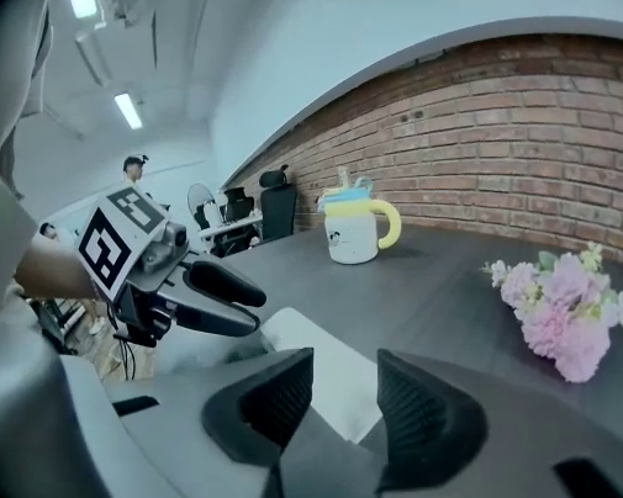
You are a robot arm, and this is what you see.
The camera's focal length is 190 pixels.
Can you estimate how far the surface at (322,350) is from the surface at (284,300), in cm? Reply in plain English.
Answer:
Straight-line distance, the surface at (284,300) to the surface at (322,350): 17 centimeters.
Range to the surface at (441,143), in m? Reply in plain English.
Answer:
The camera is separated from the surface at (441,143) by 0.56 meters.
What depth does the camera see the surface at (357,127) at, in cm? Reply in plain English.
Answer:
The surface at (357,127) appears at a camera distance of 87 centimeters.
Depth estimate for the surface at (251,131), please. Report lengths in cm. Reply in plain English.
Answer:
The camera sees the surface at (251,131) at a depth of 173 centimeters.
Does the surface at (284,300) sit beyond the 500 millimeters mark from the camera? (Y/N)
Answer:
N
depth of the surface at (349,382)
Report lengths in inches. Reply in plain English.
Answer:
The z-distance from the camera to the surface at (349,382) is 5 inches.
